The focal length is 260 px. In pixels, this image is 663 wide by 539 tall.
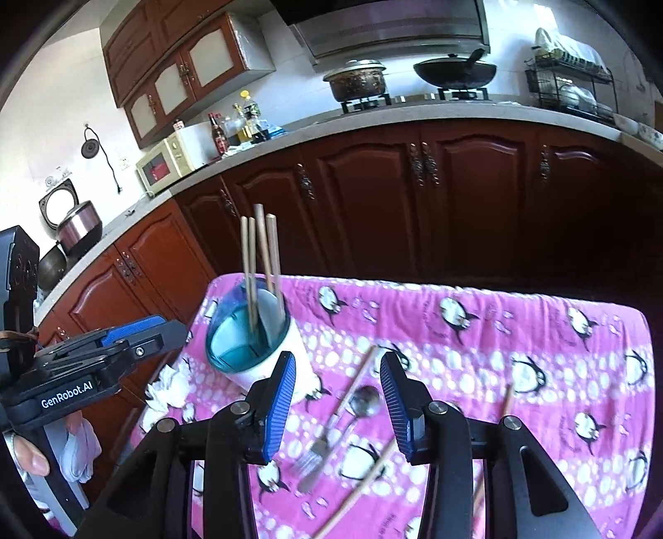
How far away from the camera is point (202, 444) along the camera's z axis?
0.062 metres

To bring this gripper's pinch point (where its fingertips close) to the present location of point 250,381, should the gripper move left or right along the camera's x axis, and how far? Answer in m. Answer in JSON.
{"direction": "left", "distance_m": 0.095}

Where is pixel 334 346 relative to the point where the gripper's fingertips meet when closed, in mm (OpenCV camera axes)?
(0, 41, 254)

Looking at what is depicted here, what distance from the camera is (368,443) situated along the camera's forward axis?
260 millimetres

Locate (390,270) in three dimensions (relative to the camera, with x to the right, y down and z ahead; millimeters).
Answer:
(234, -103, 1045)

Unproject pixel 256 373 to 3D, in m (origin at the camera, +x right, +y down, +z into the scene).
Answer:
(-0.083, 0.084, 0.258)

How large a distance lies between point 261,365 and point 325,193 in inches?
30.42

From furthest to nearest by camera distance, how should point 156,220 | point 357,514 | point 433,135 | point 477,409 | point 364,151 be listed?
point 156,220, point 364,151, point 433,135, point 477,409, point 357,514

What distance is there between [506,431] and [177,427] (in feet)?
0.356

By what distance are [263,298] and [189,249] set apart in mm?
1189

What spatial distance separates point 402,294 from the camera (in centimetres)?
35.4

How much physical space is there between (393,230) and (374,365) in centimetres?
68.3

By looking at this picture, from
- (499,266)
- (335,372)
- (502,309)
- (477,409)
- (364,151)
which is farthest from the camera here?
(499,266)

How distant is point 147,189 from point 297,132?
129.0cm

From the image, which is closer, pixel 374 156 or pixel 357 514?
pixel 357 514

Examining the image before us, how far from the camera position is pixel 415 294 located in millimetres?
346

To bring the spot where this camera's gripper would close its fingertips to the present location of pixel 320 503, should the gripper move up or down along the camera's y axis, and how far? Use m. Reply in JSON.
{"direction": "down", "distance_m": 0.195}

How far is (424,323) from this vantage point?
0.331 metres

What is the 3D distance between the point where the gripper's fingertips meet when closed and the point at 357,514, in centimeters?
20.8

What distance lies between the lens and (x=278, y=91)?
107.5 centimetres

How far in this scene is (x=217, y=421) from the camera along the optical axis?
0.070m

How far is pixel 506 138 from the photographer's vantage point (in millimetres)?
534

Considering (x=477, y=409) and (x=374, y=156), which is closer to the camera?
(x=477, y=409)

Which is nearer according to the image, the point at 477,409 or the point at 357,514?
the point at 357,514

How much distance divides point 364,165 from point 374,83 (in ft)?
1.194

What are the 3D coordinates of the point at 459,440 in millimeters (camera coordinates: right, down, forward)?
(37, 43, 60)

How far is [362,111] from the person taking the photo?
0.704 metres
